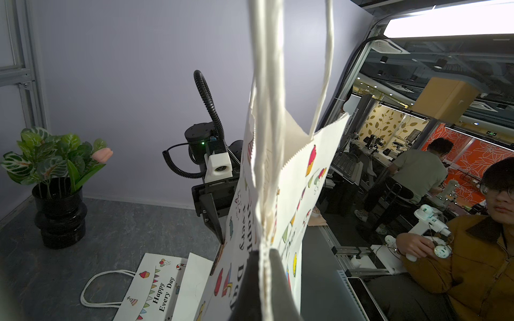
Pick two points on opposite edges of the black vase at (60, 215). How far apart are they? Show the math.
True size ≈ 19.8 cm
Opposite edges: (57, 178), (64, 247)
Size in pixels = sqrt((64 - 57)^2 + (247 - 178)^2) = 69 px
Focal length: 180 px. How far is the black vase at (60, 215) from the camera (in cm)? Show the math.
Distance from the camera = focal length * true size / size in pixels = 180 * 19.8 / 69 = 51.7 cm
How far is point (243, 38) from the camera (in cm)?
61.1
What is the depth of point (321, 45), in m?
0.68
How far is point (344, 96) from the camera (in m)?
0.77
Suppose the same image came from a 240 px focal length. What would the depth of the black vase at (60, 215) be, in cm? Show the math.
Distance from the camera = focal length * true size / size in pixels = 240 * 19.8 / 69 = 68.9 cm
